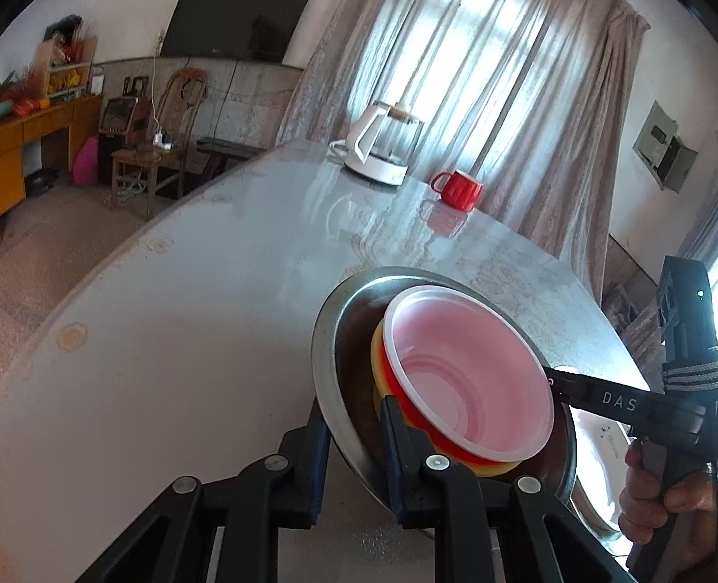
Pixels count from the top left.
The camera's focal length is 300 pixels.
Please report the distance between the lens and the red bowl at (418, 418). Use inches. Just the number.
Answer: 4.1
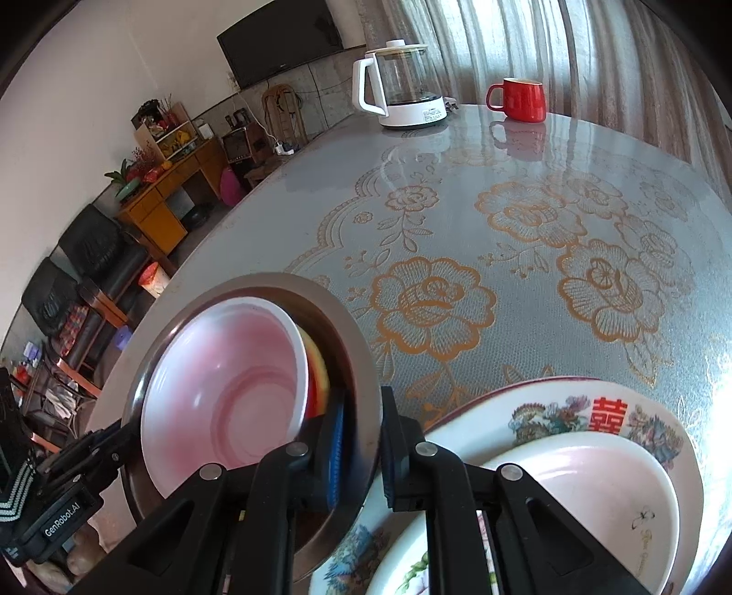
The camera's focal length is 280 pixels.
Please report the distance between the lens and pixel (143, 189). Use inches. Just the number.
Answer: 65.7
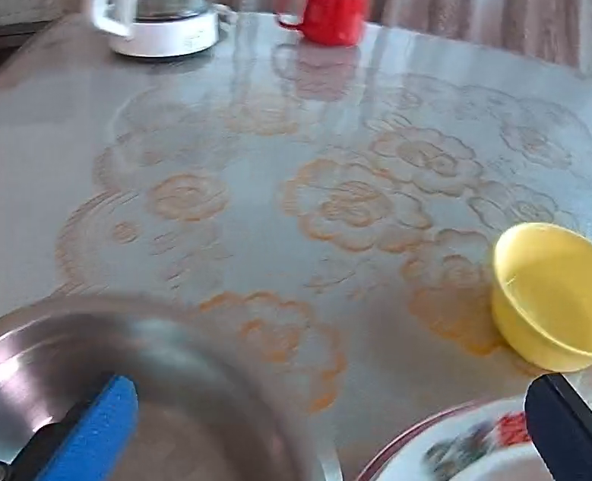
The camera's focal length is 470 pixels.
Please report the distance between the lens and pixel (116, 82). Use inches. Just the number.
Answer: 17.9
